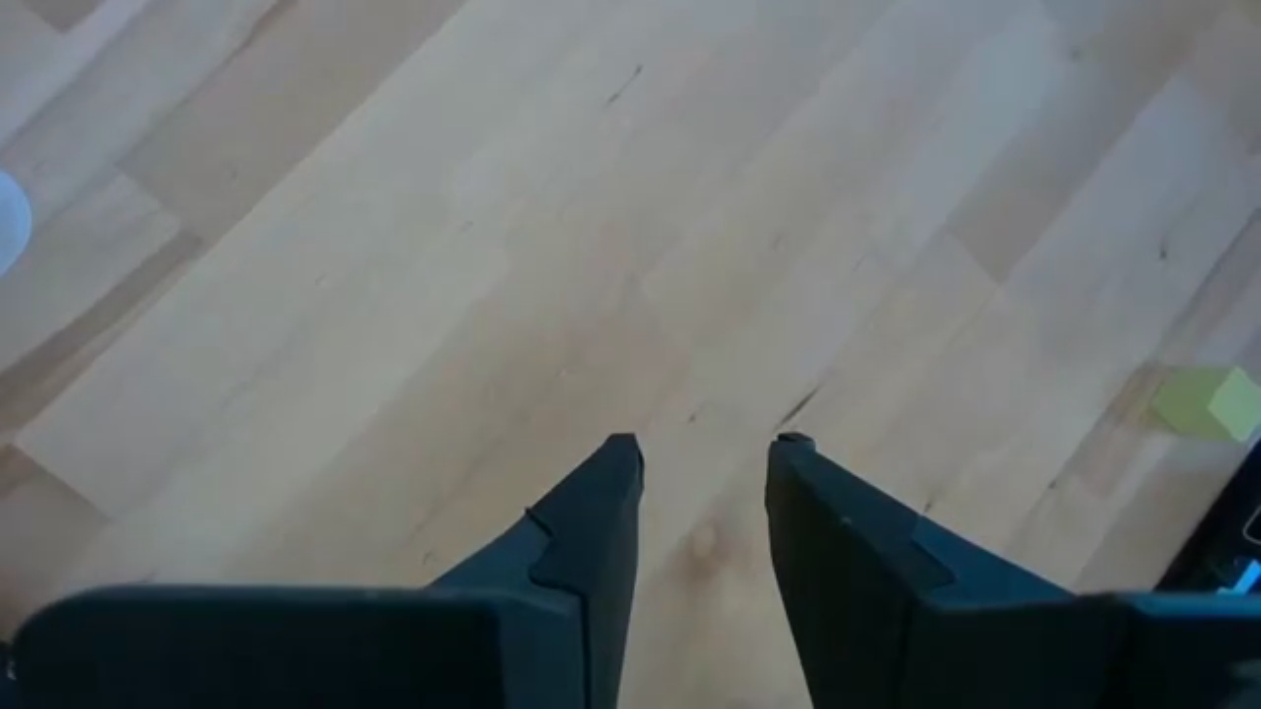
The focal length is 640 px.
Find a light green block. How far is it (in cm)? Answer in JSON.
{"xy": [1206, 402], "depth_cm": 33.5}
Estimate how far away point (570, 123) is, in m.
0.291
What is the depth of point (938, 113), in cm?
33.8
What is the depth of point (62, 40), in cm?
24.5
